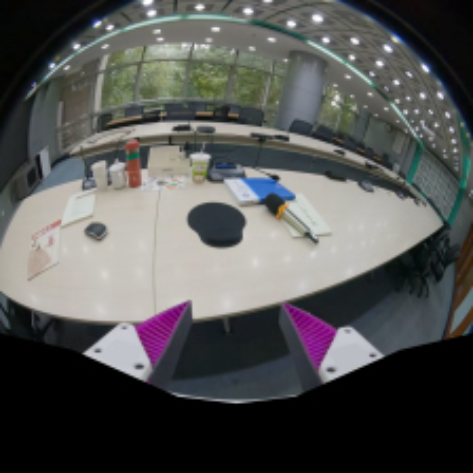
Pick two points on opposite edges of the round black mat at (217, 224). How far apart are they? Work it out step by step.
True size ≈ 19.2 cm
Edge pixels: (188, 224), (243, 224)
Size in pixels = 243 - 188 = 55 px
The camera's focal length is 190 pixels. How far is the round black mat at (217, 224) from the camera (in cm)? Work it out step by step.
Depth = focal length * true size / size in pixels = 190 * 19.2 / 55 = 66.3 cm
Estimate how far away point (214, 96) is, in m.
4.369
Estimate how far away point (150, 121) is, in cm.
231.1
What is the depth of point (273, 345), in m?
1.030
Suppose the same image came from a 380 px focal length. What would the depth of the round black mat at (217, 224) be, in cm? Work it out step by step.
Depth = focal length * true size / size in pixels = 380 * 19.2 / 55 = 132.7 cm
